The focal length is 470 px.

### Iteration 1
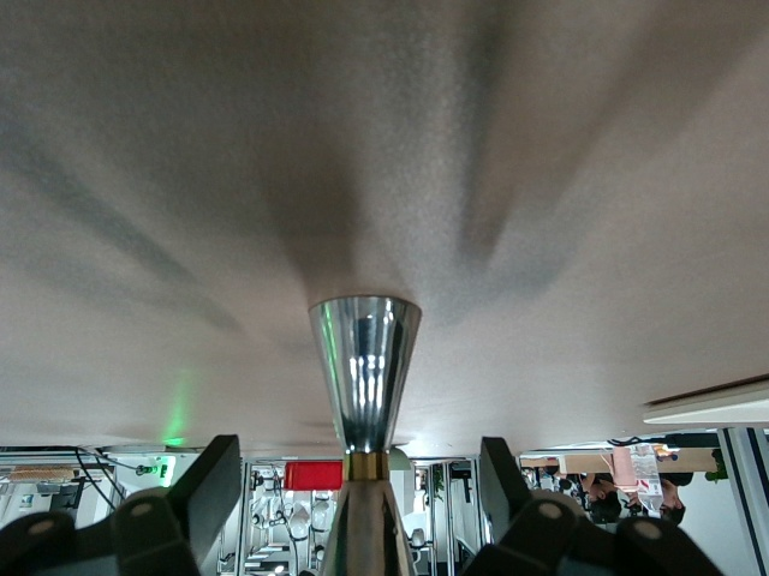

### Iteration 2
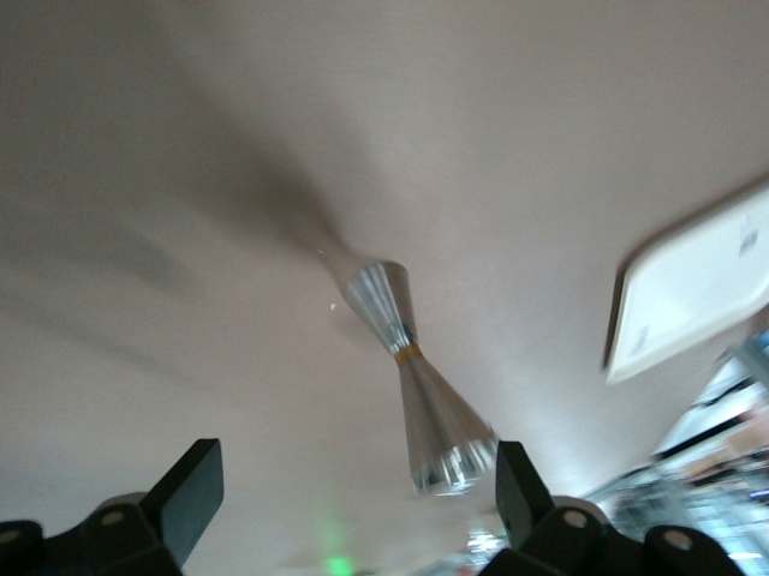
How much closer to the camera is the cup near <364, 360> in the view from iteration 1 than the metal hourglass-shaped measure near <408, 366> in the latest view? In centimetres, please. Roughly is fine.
8 cm
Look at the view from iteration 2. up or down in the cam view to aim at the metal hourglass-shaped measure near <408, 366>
up
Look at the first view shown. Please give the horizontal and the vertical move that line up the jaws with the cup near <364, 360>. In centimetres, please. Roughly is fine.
right 0 cm / up 4 cm
